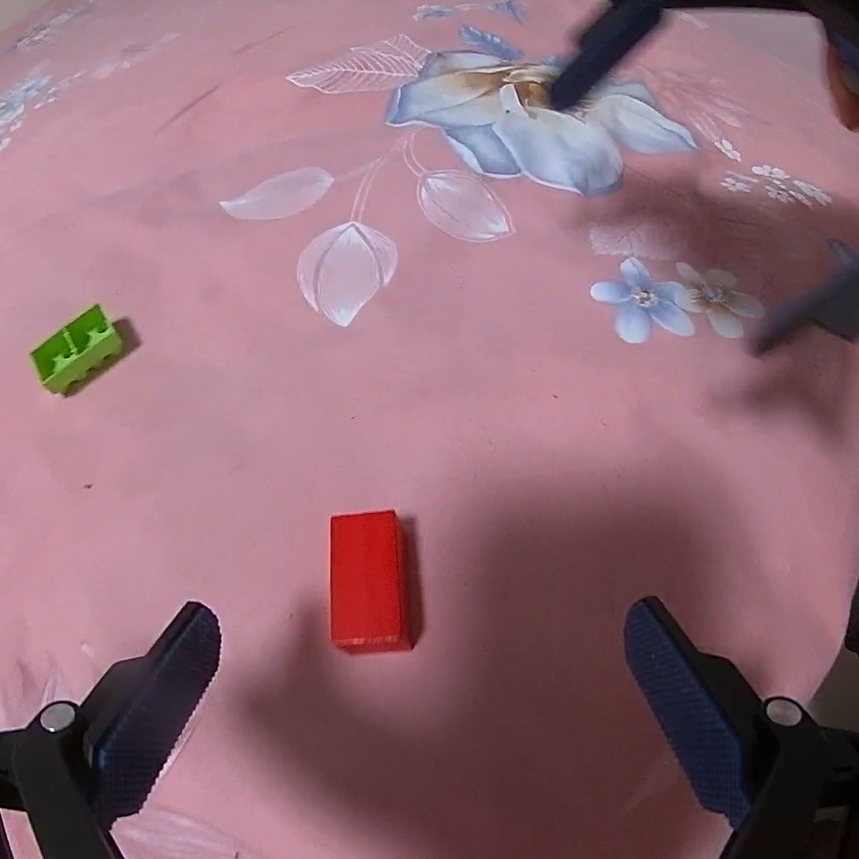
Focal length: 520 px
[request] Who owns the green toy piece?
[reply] The photo can't tell us who owns it.
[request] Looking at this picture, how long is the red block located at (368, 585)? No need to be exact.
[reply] Approximately 41 millimeters
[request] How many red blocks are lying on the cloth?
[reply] Just one.
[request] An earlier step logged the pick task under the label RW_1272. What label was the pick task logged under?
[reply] The pick task was logged under the label RW_1272.
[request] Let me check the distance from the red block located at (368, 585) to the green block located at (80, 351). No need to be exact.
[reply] Approximately 176 millimeters
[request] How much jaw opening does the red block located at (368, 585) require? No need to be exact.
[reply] Approximately 23 millimeters
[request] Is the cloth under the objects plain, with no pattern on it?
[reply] No, the cloth has a pattern of flowers and leaves.
